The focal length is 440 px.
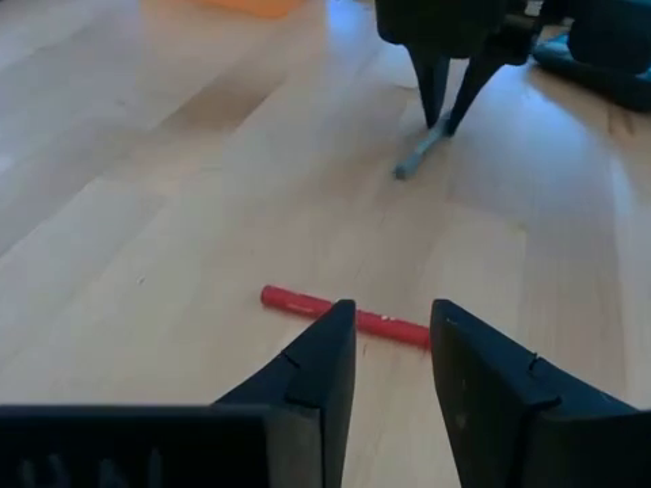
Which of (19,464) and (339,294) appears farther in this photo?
(339,294)

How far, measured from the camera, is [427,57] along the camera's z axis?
24.7 centimetres

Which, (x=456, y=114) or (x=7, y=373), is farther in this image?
(x=456, y=114)

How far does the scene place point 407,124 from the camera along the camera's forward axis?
297 mm

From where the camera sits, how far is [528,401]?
5.8 centimetres

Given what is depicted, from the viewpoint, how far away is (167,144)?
275 mm

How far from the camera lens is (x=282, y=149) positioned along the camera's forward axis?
273 millimetres

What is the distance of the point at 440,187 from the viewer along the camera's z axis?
251 millimetres

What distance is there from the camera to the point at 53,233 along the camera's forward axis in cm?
22.2

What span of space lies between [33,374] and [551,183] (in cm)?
27.4

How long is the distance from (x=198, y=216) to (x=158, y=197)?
0.092 ft

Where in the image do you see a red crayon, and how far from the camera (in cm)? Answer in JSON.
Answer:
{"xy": [292, 301], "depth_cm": 19.4}

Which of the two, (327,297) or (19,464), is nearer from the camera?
(19,464)

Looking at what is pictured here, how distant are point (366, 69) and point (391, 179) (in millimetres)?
139

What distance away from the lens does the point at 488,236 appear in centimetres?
22.4

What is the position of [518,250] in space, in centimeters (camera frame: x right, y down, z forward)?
(9.9, 0.3, 21.8)

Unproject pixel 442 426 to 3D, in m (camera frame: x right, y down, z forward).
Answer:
(0.043, 0.067, 0.157)

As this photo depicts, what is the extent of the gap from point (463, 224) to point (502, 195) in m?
0.037
